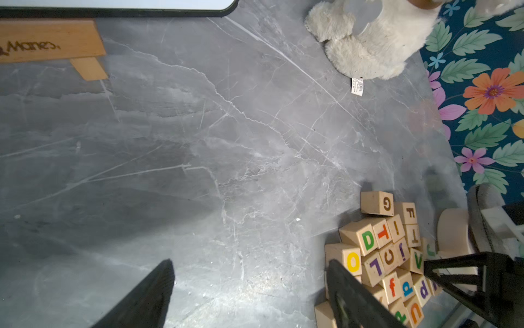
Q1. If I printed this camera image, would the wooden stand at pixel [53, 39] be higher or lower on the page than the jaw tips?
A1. higher

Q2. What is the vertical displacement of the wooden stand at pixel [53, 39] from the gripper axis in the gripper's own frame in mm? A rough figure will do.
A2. up: 103

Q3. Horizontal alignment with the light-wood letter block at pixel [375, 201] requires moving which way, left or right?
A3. right

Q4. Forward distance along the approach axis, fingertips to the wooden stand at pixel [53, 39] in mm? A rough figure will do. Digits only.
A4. 80

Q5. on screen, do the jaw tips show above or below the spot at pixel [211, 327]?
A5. above

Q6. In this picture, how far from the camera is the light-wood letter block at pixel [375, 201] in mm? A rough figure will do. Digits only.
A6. 258

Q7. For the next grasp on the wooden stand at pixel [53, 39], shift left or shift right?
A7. left

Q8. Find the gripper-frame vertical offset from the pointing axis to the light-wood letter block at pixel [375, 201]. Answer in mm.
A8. down: 71

